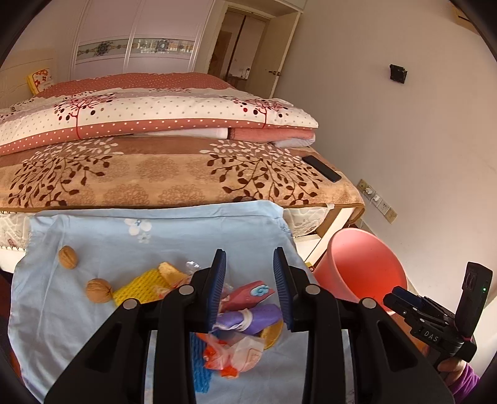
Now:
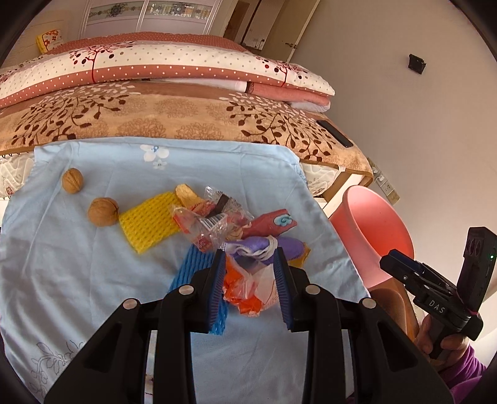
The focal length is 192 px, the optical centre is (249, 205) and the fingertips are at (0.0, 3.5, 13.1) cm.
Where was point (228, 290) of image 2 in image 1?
[207, 361]
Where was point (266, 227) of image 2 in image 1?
[244, 299]
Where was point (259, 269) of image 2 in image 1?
[235, 342]
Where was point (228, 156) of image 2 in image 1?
[208, 222]
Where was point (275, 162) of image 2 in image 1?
[257, 220]
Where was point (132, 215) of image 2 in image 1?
[124, 294]
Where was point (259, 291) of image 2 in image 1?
[234, 361]
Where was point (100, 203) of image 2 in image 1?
[94, 286]
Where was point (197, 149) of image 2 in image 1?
[178, 218]
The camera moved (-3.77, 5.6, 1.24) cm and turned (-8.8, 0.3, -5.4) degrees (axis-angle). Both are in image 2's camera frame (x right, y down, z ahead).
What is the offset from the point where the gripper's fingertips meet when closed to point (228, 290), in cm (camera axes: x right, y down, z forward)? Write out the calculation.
Same point in image 1: (207, 361)
Lens distortion: too large to triangulate
Depth by eye: about 14.7 cm
Right of the camera: about -1.7 cm
Down from the camera: about 7.0 cm
Offset = (right, down, depth) - fingertips = (-1.7, 7.0, 14.7) - (0.0, 3.5, 13.1) = (-1.7, 3.5, 1.6) cm
Is that point where the fingertips would close? no
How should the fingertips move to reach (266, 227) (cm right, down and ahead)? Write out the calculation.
Same point in image 1: (244, 299)
Lens distortion: too large to triangulate
Depth by eye: about 22.2 cm
Right of the camera = (x - centre x) * depth / focal length = (266 - 249) * 22.2 / 192 = 2.0 cm
Down from the camera = (y - centre y) * depth / focal length = (227 - 205) * 22.2 / 192 = 2.5 cm
Offset = (right, down, depth) - fingertips = (2.0, 2.5, 22.2) - (0.0, 3.5, 13.1) = (2.0, -1.0, 9.1) cm
Is that point where the fingertips would close? no
